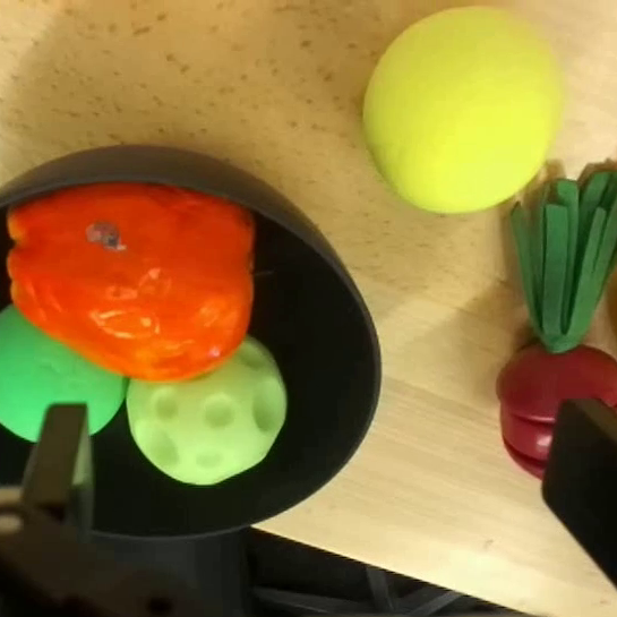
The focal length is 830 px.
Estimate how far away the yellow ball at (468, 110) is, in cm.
23.2
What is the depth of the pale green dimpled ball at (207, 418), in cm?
31.2
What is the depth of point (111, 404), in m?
0.31
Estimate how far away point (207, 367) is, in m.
0.29
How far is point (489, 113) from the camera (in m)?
0.23
